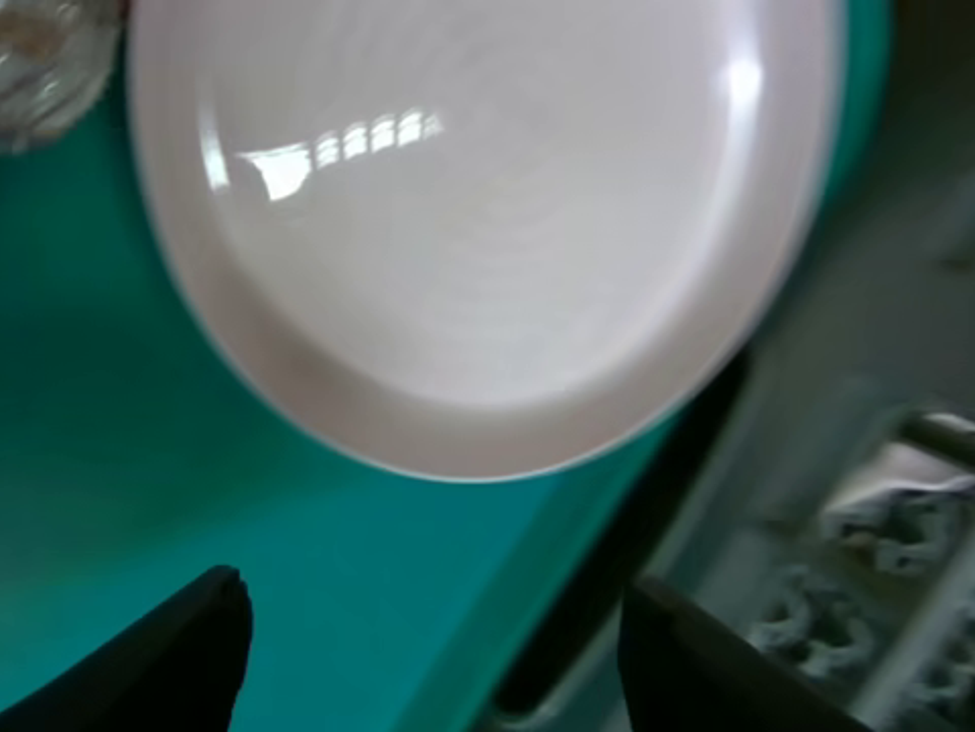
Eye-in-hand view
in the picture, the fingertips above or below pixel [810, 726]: Above
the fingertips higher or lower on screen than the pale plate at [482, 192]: Lower
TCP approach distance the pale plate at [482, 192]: 4 inches
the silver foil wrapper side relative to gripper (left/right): Left
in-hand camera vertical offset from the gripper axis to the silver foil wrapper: 3 inches up
